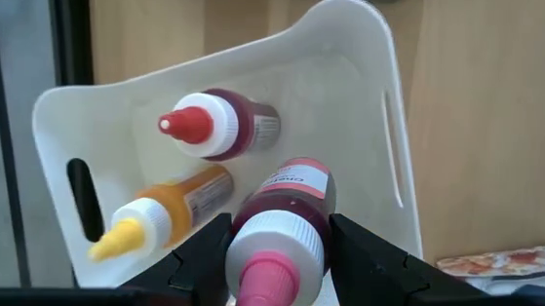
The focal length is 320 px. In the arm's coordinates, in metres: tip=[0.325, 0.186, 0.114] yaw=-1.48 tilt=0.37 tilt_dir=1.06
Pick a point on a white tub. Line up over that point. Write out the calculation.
White tub: pixel (362, 82)
Where the gripper would land: (277, 227)
Offset right in the picture ≈ 0.028 m
Offset up in the picture ≈ 0.064 m
Picture right, in the arm's axes = (cos(yaw), sin(yaw)) = (cos(-1.48), sin(-1.48)) = (0.091, -0.996)
Picture up, in the arm's axes = (-sin(yaw), cos(yaw)) = (0.996, 0.091)
Move = offset right × picture right + offset up × picture up = 0.028 × (0.091, -0.996) + 0.064 × (0.996, 0.091) = (0.066, -0.022) m
Goal = tip + move = (0.325, 0.186) + (0.066, -0.022) = (0.391, 0.164) m
Distance to move = √(0.066² + (-0.022)²) = 0.070 m
Lined up before moving (within 0.02 m)? 0.070 ≥ 0.02, so no
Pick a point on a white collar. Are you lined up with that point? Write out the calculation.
White collar: pixel (274, 249)
Where the gripper would land: (277, 227)
Offset right in the picture ≈ 0.005 m
Offset up in the picture ≈ 0.004 m
Picture right, in the arm's axes = (cos(yaw), sin(yaw)) = (cos(-1.48), sin(-1.48)) = (0.091, -0.996)
Picture up, in the arm's axes = (-sin(yaw), cos(yaw)) = (0.996, 0.091)
Move = offset right × picture right + offset up × picture up = 0.005 × (0.091, -0.996) + 0.004 × (0.996, 0.091) = (0.004, -0.005) m
Goal = tip + move = (0.325, 0.186) + (0.004, -0.005) = (0.329, 0.181) m
Distance to move = √(0.004² + (-0.005)²) = 0.006 m
Lined up (within 0.02 m)? 0.006 < 0.02, so yes
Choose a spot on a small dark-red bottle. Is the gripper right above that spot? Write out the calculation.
Small dark-red bottle: pixel (290, 193)
Where the gripper would land: (277, 227)
Offset right in the picture ≈ 0.004 m
Offset up in the picture ≈ 0.014 m
Picture right, in the arm's axes = (cos(yaw), sin(yaw)) = (cos(-1.48), sin(-1.48)) = (0.091, -0.996)
Picture up, in the arm's axes = (-sin(yaw), cos(yaw)) = (0.996, 0.091)
Move = offset right × picture right + offset up × picture up = 0.004 × (0.091, -0.996) + 0.014 × (0.996, 0.091) = (0.014, -0.003) m
Goal = tip + move = (0.325, 0.186) + (0.014, -0.003) = (0.339, 0.183) m
Distance to move = √(0.014² + (-0.003)²) = 0.014 m
Lined up (within 0.02 m)? 0.014 < 0.02, so yes
